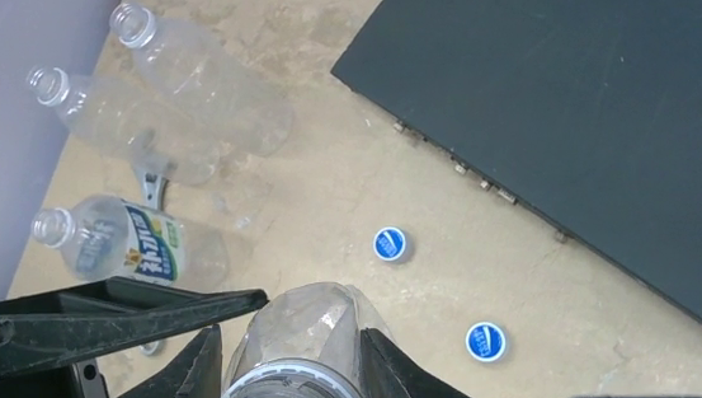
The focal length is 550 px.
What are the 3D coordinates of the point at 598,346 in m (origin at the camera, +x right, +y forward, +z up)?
(0.175, 0.405, -0.105)

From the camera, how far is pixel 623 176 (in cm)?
38.4

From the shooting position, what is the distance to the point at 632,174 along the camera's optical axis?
15.05 inches

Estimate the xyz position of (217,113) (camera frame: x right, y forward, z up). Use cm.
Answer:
(-11.8, 47.9, 7.5)

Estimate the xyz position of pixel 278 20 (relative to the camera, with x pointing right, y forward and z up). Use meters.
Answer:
(-0.081, 0.601, 0.194)

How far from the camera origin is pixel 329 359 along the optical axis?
0.127m

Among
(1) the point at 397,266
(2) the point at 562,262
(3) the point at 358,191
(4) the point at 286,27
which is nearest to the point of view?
(2) the point at 562,262

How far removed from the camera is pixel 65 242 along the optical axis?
0.399 m

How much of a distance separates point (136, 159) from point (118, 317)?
380 mm

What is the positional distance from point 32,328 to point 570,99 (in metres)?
0.375

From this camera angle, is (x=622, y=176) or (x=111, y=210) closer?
(x=622, y=176)

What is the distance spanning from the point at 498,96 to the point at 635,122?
9.5 cm

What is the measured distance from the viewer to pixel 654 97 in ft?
1.275

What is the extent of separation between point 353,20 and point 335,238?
0.727 ft

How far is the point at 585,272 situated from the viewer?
1.378ft

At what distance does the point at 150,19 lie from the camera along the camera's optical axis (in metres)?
0.401

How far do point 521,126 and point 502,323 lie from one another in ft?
0.494

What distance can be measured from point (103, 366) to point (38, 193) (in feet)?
0.909

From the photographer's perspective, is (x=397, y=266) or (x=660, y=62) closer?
(x=660, y=62)

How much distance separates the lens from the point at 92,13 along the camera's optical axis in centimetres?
72.3

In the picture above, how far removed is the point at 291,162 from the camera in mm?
550

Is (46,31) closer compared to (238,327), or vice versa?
(238,327)

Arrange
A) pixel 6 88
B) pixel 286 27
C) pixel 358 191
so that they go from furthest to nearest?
pixel 6 88 > pixel 286 27 > pixel 358 191
